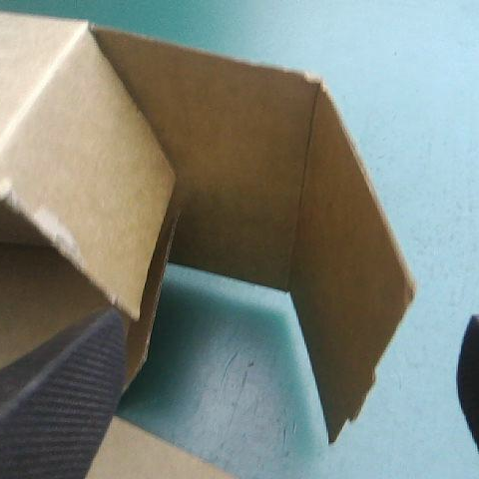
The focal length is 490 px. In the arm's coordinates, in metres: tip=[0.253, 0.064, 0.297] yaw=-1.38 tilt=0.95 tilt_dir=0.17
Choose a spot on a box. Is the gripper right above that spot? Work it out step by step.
Box: pixel (225, 197)
Where the gripper would land: (270, 465)
Gap right in the picture: about -0.033 m
Gap up in the picture: about 0.121 m
Picture right, in the arm's axes = (cos(yaw), sin(yaw)) = (cos(-1.38), sin(-1.38)) = (0.190, -0.982)
Picture up, in the arm's axes = (-sin(yaw), cos(yaw)) = (0.982, 0.190)
Move = gap right * picture right + gap up * picture up = -0.033 * (0.190, -0.982) + 0.121 * (0.982, 0.190) = (0.113, 0.055) m
Target = tip + move = (0.253, 0.064) + (0.113, 0.055) = (0.366, 0.119) m
Length of the move = sqrt(0.113^2 + 0.055^2) = 0.126 m
Lined up (within 0.02 m)? 0.126 >= 0.02, so no
